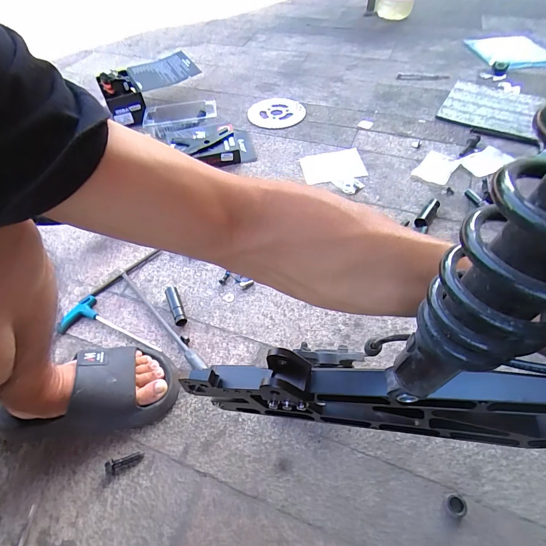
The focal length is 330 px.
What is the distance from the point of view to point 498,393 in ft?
0.780

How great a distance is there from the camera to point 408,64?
1.123 m

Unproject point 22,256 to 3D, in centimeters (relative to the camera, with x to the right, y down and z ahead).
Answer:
(-17.4, -1.1, 22.8)

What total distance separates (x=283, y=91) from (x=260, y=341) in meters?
0.839

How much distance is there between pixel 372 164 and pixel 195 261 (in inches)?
19.44

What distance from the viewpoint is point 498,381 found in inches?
9.61

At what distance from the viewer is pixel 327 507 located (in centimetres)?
41.0

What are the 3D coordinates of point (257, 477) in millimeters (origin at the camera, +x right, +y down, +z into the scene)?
(-20, 269, 434)

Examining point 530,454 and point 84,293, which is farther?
point 84,293

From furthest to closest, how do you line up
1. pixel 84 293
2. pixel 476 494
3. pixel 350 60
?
pixel 350 60 → pixel 84 293 → pixel 476 494

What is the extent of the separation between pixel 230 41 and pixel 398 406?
60.02 inches

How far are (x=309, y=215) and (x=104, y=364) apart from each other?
39.4 cm

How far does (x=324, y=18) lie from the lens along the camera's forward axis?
4.601 ft

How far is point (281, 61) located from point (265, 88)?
0.677ft

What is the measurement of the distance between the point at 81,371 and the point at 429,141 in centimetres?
91.8

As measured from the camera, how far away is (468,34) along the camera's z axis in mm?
1342

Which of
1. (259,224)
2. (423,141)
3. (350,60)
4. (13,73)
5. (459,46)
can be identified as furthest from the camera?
(459,46)

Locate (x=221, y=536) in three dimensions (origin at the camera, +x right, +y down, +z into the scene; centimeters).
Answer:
(-6.2, 32.1, 40.0)

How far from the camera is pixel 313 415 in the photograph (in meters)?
0.351

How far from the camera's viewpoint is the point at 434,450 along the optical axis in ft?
1.445

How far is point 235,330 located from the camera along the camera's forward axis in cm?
56.4

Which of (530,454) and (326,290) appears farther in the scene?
(530,454)

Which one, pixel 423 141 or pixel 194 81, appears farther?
pixel 194 81
